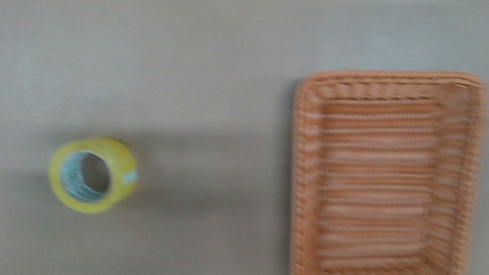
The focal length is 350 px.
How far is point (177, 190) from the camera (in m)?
0.544
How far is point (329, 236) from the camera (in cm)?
54.6
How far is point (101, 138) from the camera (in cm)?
51.7
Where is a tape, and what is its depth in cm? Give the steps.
Location: (69, 184)
Edges: (93, 138), (93, 213)
Span in pixels = 213 − 138 = 75 px
Actual span ≈ 11.0 cm
Distance = focal length × actual span ÷ span in pixels = 350 × 11.0 ÷ 75 = 51.3 cm
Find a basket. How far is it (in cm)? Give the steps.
Location: (387, 142)
Edges: (293, 189), (474, 192)
Span in pixels = √((474 − 293)² + (192 − 189)²) = 181 px
Actual span ≈ 24.8 cm
Distance = focal length × actual span ÷ span in pixels = 350 × 24.8 ÷ 181 = 48.0 cm
